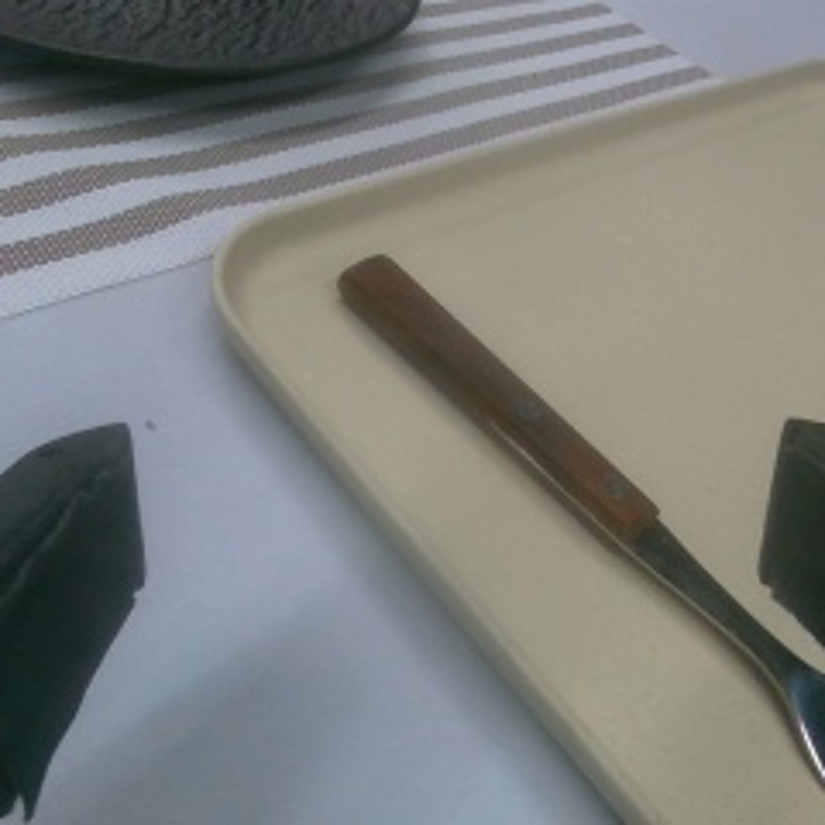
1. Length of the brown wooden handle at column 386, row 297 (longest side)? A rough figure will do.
97 mm.
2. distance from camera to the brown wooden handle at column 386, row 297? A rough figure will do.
195 mm.
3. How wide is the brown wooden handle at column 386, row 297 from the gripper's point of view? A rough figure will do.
15 mm.
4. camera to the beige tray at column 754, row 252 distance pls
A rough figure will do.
262 mm.
